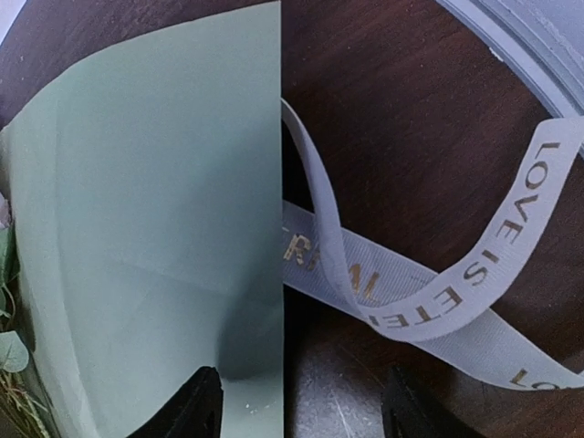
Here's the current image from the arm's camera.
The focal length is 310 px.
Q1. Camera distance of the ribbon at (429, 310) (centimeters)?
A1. Roughly 8.2 centimeters from the viewpoint.

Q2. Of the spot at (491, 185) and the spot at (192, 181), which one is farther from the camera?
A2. My answer is the spot at (192, 181).

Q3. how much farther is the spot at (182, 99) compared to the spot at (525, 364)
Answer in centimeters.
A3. I'd say 3.6 centimeters.

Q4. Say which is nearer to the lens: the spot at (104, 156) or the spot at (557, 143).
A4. The spot at (557, 143) is nearer.

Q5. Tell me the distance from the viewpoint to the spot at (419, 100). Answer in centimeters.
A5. 9.3 centimeters, roughly.

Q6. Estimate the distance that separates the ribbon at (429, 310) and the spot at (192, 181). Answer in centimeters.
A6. They're about 9.1 centimeters apart.

